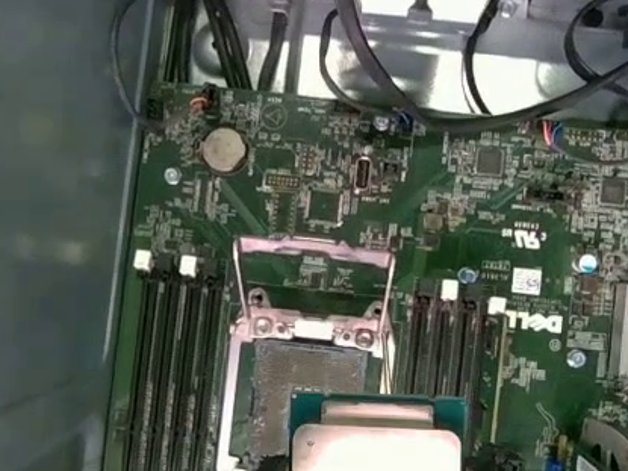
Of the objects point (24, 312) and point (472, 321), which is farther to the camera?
point (472, 321)

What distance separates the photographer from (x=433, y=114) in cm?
28.0

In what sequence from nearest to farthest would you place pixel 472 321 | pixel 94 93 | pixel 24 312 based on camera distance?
pixel 24 312, pixel 94 93, pixel 472 321

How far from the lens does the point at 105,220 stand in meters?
0.264

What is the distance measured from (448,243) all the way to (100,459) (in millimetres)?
191

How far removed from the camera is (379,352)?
0.274 m

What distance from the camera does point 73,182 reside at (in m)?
0.230

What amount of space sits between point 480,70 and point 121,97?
168mm

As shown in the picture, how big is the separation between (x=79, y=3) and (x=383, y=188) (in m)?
0.146

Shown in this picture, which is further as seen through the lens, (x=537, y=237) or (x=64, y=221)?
(x=537, y=237)

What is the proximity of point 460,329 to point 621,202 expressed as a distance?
0.314 ft

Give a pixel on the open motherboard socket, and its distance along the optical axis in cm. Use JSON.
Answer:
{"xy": [306, 368], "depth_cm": 27.5}

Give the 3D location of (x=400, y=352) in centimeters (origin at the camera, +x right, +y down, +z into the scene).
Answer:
(4.0, 5.4, 27.5)

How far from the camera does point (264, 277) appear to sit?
0.282 meters

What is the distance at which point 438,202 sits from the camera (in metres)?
0.278

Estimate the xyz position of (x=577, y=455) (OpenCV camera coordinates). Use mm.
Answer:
(109, 91, 242)

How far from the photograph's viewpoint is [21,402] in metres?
0.212

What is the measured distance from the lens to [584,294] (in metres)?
0.271
